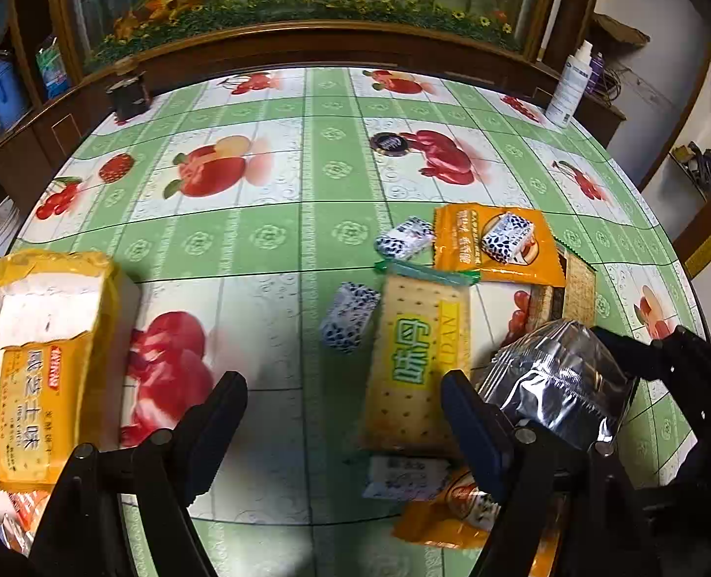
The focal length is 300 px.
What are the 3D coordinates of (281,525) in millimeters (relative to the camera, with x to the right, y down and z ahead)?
(-32, 107, 104)

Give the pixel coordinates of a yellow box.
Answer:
(38, 344)

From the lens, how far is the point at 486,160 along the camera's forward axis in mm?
262

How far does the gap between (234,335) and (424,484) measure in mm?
118

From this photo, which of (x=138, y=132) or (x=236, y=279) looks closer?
(x=236, y=279)

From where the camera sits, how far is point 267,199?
8.03 inches

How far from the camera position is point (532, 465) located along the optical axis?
5.8cm

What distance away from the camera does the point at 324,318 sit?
0.524 ft

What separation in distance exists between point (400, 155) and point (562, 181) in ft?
0.64

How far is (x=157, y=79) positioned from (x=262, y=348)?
1.16 m

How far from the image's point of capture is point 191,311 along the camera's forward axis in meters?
0.15

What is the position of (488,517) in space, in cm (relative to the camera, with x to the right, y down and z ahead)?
(5.9, 9.8, 9.4)

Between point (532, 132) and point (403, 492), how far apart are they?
43.5cm

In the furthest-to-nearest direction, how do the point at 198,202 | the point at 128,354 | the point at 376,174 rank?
the point at 376,174 → the point at 198,202 → the point at 128,354

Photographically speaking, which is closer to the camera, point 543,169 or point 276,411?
point 276,411

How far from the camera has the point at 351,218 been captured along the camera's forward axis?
0.20 m

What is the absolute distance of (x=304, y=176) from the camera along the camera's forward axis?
22.0cm

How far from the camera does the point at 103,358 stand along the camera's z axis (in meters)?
0.11
